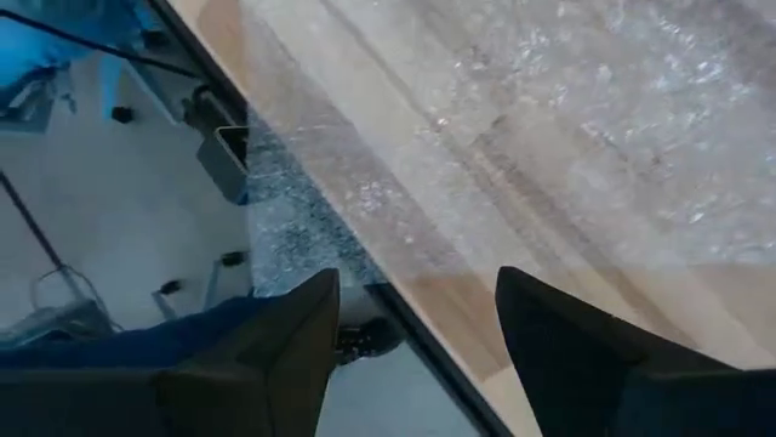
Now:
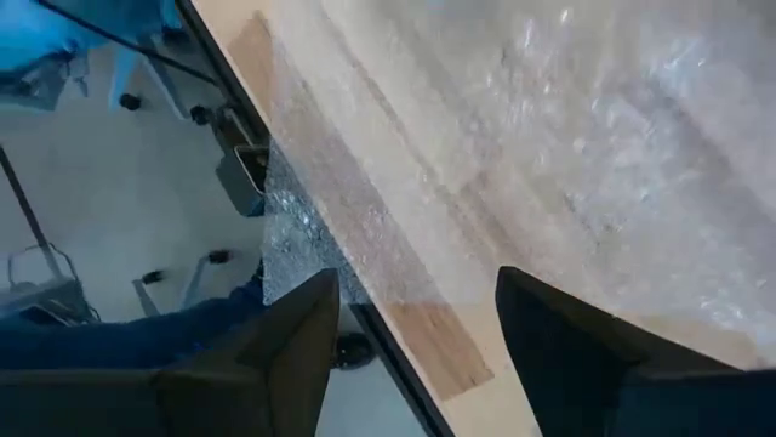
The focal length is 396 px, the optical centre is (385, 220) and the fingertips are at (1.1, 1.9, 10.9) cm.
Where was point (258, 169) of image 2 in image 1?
[242, 147]
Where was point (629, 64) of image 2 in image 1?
out of view
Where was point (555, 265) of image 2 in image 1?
[594, 212]
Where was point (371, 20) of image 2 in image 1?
out of view
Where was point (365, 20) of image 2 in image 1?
out of view
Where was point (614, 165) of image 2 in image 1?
[649, 91]
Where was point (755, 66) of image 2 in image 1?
out of view
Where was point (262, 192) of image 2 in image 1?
[245, 170]
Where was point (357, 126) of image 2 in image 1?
[345, 84]
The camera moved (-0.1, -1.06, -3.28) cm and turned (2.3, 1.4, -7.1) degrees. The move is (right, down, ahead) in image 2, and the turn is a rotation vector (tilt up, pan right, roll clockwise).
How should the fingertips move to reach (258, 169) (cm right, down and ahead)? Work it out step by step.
Match in image 1: (242, 147)
Lens distortion: small
With the camera's turn undone = (242, 147) rotated by (-2.3, -1.4, 7.1) degrees = (241, 145)
Disparity in y = 145 - 169 = -24 px
Pixels from centre = 145 - 220 = -75 px
Depth = (focal length × move down - pixels from centre × move ahead) / disparity = (396 × (-1.06) - (-75) × (-3.28)) / (-24) = (-419.76 - 246) / (-24) = -665.76 / (-24) = 27.7 cm
Right of the camera = (x - centre x) × depth / focal length = (258 - 385) × 27.7 / 396 = -8.9 cm
Down from the camera = (y - centre y) × depth / focal length = (169 - 220) × 27.7 / 396 = -3.6 cm
Offset = (right, down, depth) - fingertips = (-8.9, -3.6, 27.7) - (1.1, 1.9, 10.9) = (-10.0, -5.5, 16.8) cm
Would the fingertips close on that exact spot? no
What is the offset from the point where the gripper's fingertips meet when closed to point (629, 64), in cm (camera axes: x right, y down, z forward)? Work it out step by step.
Match in image 1: out of view, so can't triangulate
Depth by eye ≈ 21.8 cm
Right of the camera ≈ 13.6 cm
Down from the camera ≈ -8.7 cm
Offset = (right, down, depth) - fingertips = (13.6, -8.7, 21.8) - (1.1, 1.9, 10.9) = (12.5, -10.6, 10.9) cm
Would the fingertips close on that exact spot? no
